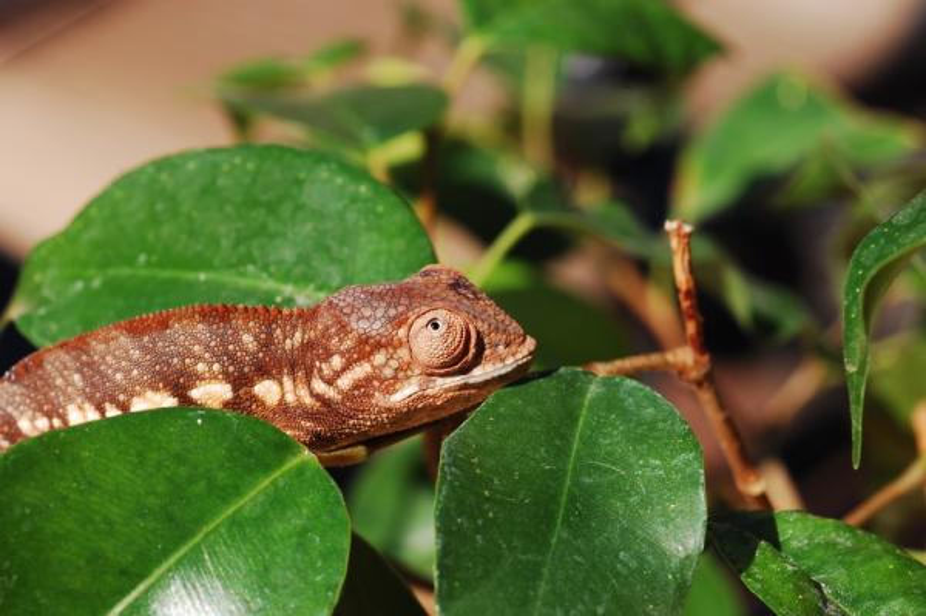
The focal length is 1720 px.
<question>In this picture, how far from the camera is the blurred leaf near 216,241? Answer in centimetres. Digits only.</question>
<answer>28.4</answer>
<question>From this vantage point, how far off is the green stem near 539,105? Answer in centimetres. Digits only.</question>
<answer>47.8</answer>
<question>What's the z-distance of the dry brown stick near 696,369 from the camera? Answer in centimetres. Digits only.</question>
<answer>26.3</answer>
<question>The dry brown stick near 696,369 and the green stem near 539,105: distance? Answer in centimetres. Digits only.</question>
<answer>22.6</answer>
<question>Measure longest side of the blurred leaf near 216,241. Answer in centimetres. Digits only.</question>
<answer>6.5</answer>
